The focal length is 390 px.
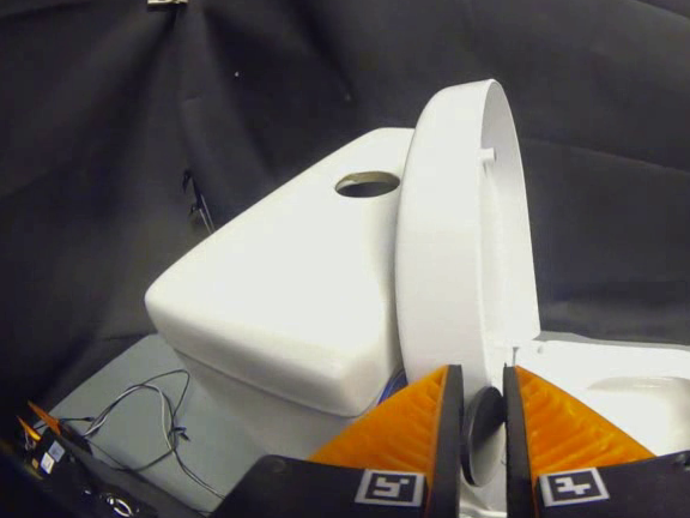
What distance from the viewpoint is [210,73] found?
0.891 meters

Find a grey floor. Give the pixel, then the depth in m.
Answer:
[216, 425], 0.751 m

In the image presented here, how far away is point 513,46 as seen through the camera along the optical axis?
601 millimetres

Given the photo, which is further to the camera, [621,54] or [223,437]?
[223,437]

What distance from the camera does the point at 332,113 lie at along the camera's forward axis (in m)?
0.849

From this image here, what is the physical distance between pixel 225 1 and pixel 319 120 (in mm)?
452

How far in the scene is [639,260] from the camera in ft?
2.602

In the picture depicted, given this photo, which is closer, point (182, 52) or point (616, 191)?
point (616, 191)

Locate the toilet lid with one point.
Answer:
(461, 245)

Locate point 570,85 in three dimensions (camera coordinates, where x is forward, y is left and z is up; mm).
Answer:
(604, -423, 393)

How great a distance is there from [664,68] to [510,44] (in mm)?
332

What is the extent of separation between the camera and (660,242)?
737 millimetres

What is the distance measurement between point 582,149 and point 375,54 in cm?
50.2

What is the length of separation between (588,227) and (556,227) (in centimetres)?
8.0

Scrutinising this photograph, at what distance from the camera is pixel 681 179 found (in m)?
0.617

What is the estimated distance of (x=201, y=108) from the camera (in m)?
0.965

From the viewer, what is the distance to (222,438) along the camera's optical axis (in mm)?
720

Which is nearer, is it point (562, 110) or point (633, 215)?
point (562, 110)

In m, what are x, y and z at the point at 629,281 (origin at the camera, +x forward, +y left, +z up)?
(0.842, -0.737, -0.091)
